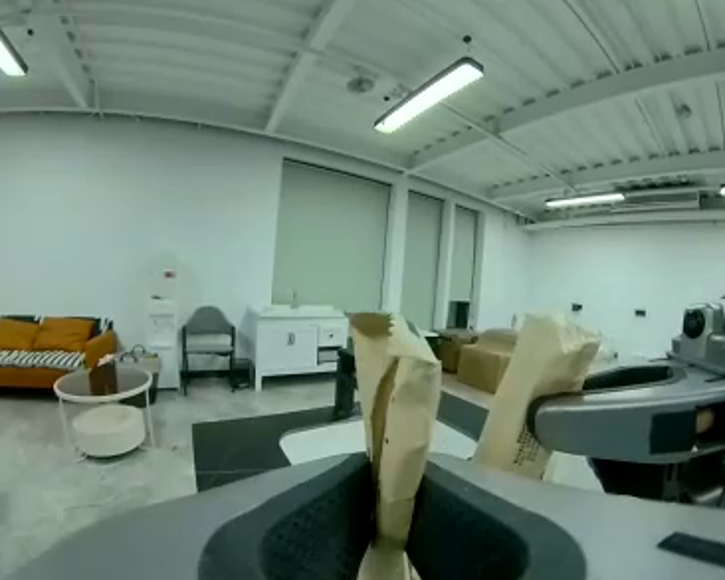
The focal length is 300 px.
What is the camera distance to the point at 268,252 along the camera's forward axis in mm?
3661

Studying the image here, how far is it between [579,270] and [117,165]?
7367 mm

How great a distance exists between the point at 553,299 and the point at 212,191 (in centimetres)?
620.1

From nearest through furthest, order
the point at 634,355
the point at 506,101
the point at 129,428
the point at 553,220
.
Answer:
1. the point at 129,428
2. the point at 506,101
3. the point at 634,355
4. the point at 553,220

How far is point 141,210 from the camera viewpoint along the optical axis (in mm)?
2952

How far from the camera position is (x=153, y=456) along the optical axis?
168.2 cm

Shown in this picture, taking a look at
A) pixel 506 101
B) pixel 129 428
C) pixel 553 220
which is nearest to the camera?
pixel 129 428

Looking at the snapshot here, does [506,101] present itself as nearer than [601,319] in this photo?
Yes

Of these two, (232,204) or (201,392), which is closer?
(201,392)

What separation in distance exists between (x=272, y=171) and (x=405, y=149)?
1.903m

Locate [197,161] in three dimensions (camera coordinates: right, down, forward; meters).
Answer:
(-1.963, -1.541, 3.224)

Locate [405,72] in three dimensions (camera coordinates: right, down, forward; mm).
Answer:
(369, -2051, 2474)

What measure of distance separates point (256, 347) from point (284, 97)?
2.529 metres

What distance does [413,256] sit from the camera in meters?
4.899

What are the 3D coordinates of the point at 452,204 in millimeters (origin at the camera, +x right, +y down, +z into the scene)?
(1593, -1543, 5133)

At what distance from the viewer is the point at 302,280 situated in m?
4.010

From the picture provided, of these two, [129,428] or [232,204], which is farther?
[232,204]

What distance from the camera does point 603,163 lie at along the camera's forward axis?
339.1 centimetres

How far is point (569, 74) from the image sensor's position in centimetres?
200.2

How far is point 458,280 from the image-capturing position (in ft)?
17.575

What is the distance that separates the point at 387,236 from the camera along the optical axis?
4.625m

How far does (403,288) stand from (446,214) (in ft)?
5.166

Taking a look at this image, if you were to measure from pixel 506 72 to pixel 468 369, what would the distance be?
3473 mm
